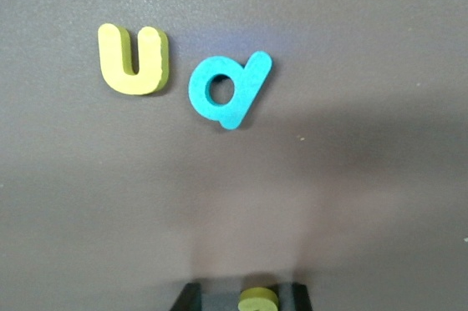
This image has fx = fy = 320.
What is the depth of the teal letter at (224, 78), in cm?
11.8
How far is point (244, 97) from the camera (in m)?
0.122
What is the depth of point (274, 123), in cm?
13.2
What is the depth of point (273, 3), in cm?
11.8
